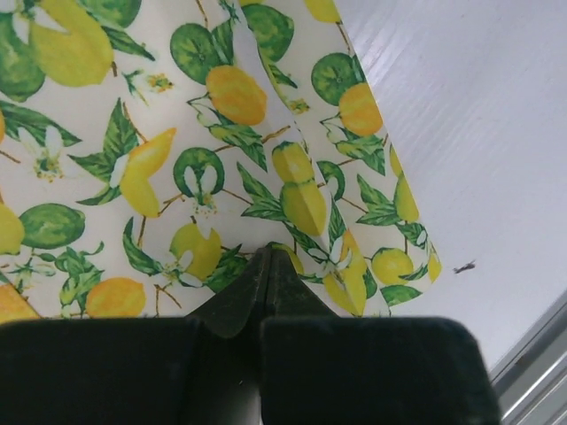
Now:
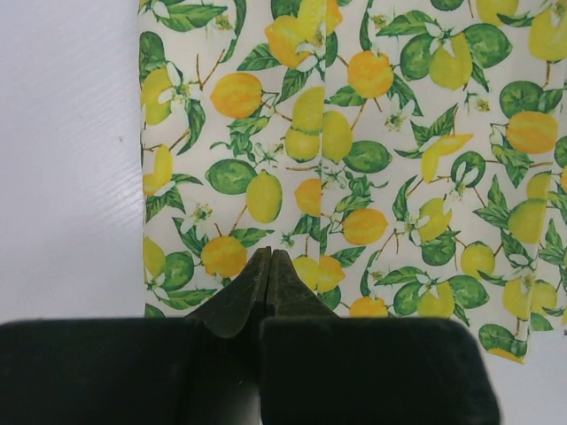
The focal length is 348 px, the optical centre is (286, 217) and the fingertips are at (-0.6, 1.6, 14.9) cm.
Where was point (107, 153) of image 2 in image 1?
out of view
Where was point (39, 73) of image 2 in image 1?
out of view
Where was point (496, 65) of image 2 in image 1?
[139, 15]
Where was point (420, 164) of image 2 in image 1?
[126, 201]
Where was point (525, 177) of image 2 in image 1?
[266, 156]
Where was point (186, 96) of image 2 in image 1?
out of view
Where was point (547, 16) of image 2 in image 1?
out of view
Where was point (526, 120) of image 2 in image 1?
[223, 81]
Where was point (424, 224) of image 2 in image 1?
[190, 261]
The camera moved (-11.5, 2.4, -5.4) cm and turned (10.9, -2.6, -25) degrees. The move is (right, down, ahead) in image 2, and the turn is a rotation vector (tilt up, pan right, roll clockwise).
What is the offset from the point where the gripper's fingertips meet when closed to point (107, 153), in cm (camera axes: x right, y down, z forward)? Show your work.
Same point in image 1: out of view, so can't triangulate
Estimated depth ~ 18.3 cm
Right of the camera = (x - centre x) * depth / focal length = (107 - 286) * 18.3 / 348 = -9.4 cm
Down from the camera = (y - centre y) * depth / focal length = (153 - 217) * 18.3 / 348 = -3.4 cm
From the fingertips = (right, down, depth) - fingertips = (-9.4, -3.4, 18.3) - (-0.6, 1.6, 14.9) = (-8.8, -5.0, 3.4) cm
Between the fingers? no
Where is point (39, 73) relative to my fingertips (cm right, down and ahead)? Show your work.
Same point in image 1: out of view, so can't triangulate
Estimated depth ~ 17.4 cm
Right of the camera ~ -12.5 cm
Down from the camera ~ -7.3 cm
From the fingertips = (right, down, depth) - fingertips = (-12.5, -7.3, 17.4) - (-0.6, 1.6, 14.9) = (-11.9, -8.9, 2.5) cm
Between the fingers? no
